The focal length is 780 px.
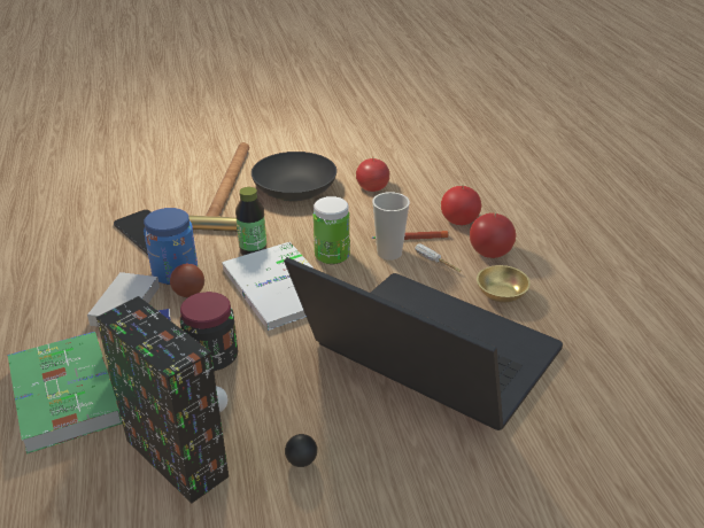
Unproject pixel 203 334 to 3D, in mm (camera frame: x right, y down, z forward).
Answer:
(-212, 101, 1127)

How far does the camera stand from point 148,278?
1330mm

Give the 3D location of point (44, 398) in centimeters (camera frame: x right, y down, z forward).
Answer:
(-42.5, 18.7, 109.4)

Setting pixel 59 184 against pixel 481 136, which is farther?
pixel 481 136

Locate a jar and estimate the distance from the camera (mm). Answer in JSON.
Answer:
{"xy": [331, 230], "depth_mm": 1352}

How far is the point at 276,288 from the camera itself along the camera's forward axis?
1.316m

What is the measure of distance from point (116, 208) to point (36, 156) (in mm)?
315

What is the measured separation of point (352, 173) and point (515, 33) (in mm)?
1044

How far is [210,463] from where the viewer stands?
97.4cm

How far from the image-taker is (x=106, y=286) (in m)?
1.351

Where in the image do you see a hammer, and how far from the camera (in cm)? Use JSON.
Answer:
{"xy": [222, 198], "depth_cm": 154.8}

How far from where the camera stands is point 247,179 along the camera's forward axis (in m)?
1.656

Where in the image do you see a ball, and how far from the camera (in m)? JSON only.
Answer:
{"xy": [301, 450], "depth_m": 1.001}

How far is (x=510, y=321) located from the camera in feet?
4.095

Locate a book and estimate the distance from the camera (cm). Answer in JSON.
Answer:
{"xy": [268, 284], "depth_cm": 132.7}

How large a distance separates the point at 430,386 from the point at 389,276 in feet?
0.990

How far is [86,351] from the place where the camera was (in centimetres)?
117.3

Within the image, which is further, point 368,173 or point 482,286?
point 368,173

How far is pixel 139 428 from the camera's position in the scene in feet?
3.289

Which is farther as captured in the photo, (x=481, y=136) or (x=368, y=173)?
(x=481, y=136)

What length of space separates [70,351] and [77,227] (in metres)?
0.399
